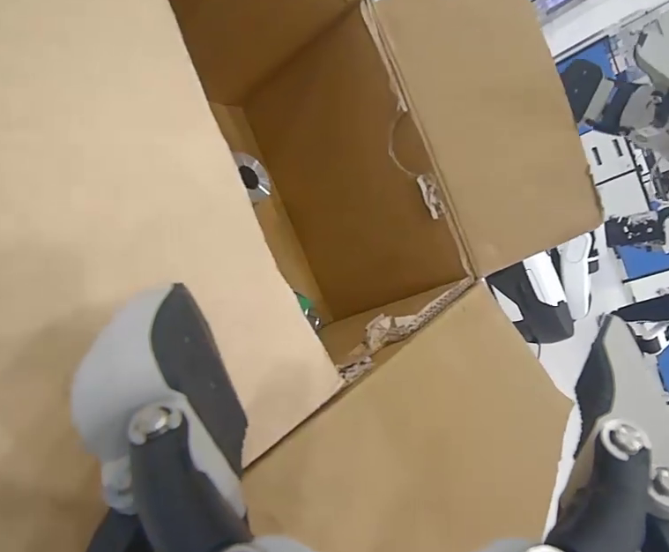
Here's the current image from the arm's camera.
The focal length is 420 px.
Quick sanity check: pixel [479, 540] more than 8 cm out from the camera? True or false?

true

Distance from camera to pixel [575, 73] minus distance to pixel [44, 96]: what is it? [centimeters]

24.4 cm

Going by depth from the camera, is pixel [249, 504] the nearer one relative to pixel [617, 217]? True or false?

true

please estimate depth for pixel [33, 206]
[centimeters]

11.8 cm

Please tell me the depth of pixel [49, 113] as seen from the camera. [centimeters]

12.8 cm

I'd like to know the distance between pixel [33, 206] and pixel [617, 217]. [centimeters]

249.0 cm

